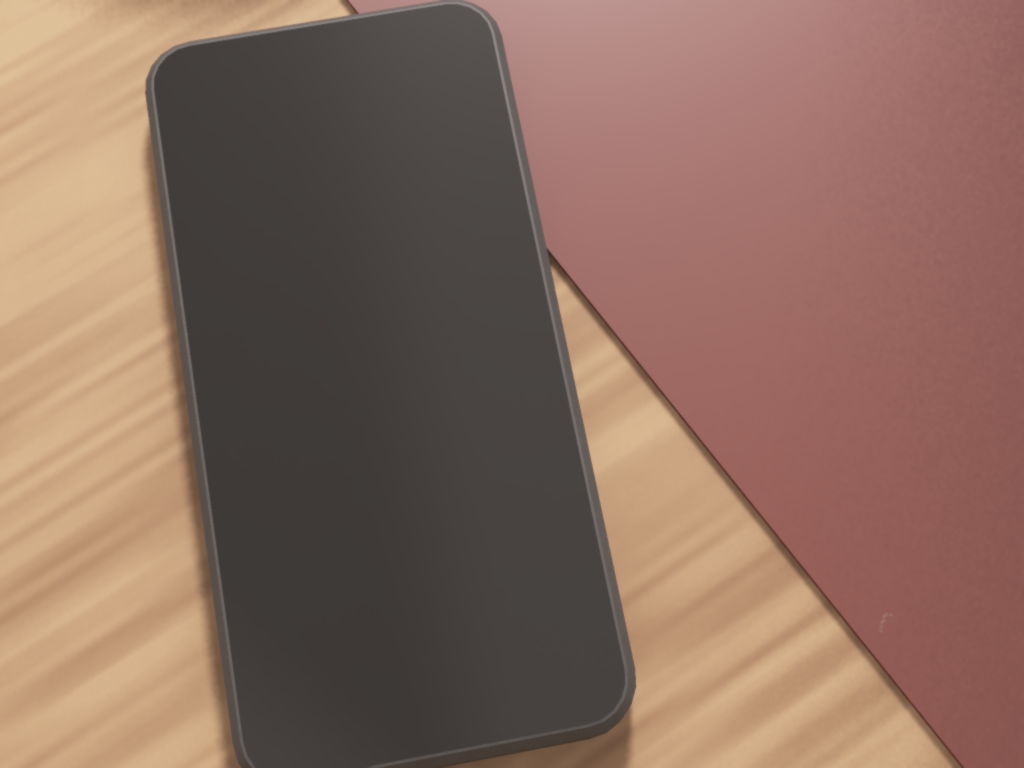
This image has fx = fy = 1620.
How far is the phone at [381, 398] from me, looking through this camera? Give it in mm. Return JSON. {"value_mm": 289}
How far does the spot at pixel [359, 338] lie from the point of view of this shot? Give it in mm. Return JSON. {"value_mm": 293}
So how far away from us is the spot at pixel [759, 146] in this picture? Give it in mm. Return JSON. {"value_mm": 314}
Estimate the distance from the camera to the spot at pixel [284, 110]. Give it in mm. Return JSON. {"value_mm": 306}
